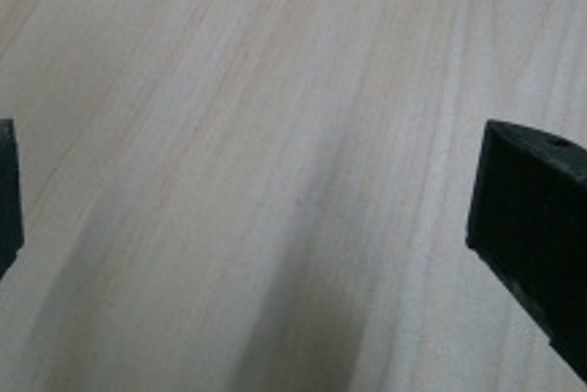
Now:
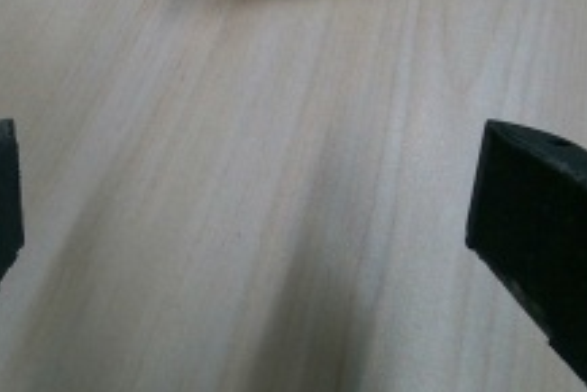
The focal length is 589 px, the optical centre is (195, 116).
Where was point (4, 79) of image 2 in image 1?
[79, 49]
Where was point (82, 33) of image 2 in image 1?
[152, 10]
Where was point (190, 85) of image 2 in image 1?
[253, 62]
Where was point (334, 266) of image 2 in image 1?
[387, 235]
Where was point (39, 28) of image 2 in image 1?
[112, 3]
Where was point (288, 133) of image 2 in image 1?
[345, 111]
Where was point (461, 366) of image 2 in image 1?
[508, 335]
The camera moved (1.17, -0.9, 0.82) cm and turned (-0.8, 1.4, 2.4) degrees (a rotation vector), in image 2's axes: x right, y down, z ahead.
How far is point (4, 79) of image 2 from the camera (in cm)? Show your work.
Same point in image 1: (79, 49)
Lens distortion: small
Without the rotation = (79, 49) rotated by (0.8, -1.4, -2.4) degrees = (61, 46)
Parallax in x = 61 - 4 = 57 px
Pixels from centre = 61 - 195 = -134 px
Depth = (focal length × move right - pixels from centre × move ahead) / parallax = (589 × 1.17 - (-134) × 0.82) / 57 = (689.13 - (-109.88)) / 57 = 799.01 / 57 = 14.0 cm
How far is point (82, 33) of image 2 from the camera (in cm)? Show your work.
Same point in image 1: (152, 10)
Lens distortion: small
Without the rotation = (152, 10) rotated by (0.8, -1.4, -2.4) degrees = (133, 3)
Parallax in x = 133 - 82 = 51 px
Pixels from centre = 133 - 195 = -62 px
Depth = (focal length × move right - pixels from centre × move ahead) / parallax = (589 × 1.17 - (-62) × 0.82) / 51 = (689.13 - (-50.84)) / 51 = 739.97 / 51 = 14.5 cm
